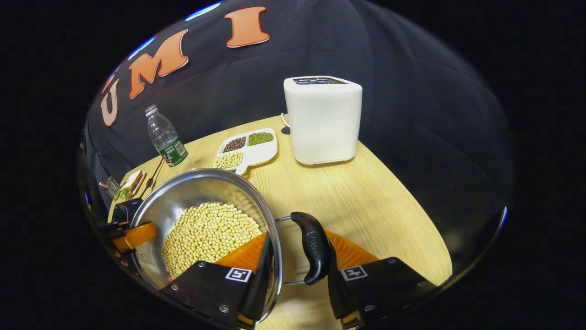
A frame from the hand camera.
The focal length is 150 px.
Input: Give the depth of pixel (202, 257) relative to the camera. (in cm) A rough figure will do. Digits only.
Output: 12
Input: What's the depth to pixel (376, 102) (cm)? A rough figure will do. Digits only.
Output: 49
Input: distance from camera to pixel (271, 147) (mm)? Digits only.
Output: 294
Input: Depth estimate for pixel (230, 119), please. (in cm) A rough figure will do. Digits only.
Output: 49
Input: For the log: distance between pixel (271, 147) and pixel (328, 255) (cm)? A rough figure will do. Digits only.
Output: 25
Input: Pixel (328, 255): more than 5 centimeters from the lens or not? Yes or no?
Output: yes
